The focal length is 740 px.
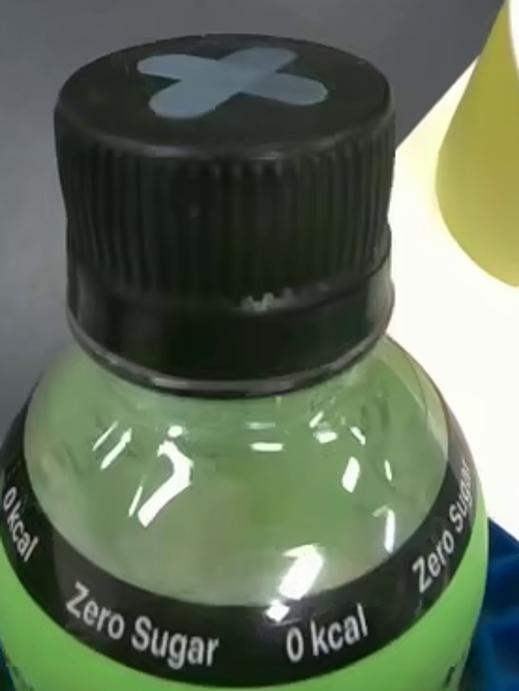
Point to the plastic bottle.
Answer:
[237,504]

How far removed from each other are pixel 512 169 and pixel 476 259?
172 mm

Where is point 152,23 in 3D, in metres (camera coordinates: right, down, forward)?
(-0.191, -0.576, 1.265)

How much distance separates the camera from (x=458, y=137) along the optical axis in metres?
0.42

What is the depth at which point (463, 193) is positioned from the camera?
43.6 cm

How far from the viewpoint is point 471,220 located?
1.462ft

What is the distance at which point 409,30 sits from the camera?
4.195ft

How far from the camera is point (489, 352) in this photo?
503mm

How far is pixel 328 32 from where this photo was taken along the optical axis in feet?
4.18

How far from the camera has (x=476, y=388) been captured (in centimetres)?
50.1

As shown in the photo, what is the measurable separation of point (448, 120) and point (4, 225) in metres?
0.92

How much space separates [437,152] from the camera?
511 millimetres

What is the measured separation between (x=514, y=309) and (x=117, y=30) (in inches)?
40.20

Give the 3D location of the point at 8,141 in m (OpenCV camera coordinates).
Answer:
(-0.437, -0.356, 1.242)
